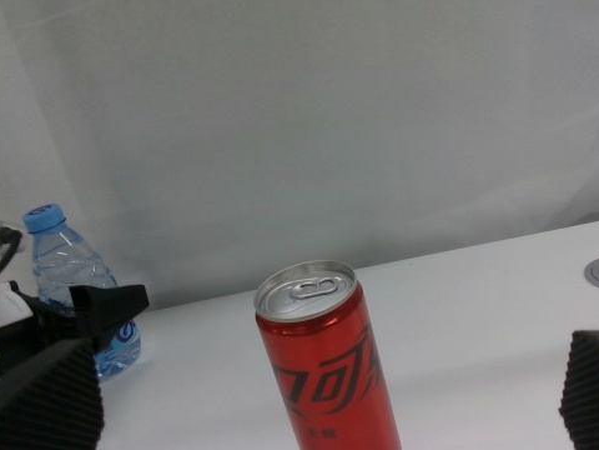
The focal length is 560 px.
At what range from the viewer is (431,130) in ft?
1.894

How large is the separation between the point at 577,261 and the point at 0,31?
57.8cm

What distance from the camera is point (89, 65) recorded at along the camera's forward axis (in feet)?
1.800

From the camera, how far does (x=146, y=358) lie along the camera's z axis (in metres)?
0.553

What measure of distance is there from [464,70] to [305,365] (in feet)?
1.307

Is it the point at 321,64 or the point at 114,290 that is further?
the point at 321,64

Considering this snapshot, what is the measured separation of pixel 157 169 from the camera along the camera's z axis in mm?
591

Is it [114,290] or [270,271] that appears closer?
[114,290]

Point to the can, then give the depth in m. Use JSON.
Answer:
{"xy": [328, 356], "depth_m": 0.260}

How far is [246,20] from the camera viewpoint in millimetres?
533

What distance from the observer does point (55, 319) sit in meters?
0.453

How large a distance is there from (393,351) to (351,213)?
0.193m

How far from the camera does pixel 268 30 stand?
1.760 ft

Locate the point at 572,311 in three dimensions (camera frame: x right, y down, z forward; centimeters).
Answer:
(21.9, 7.0, 45.2)

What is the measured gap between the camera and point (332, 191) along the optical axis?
1.977 ft

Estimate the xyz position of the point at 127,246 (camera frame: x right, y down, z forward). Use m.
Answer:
(-0.189, 0.024, 0.624)

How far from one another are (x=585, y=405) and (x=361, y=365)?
167 millimetres

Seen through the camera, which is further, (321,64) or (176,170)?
(176,170)
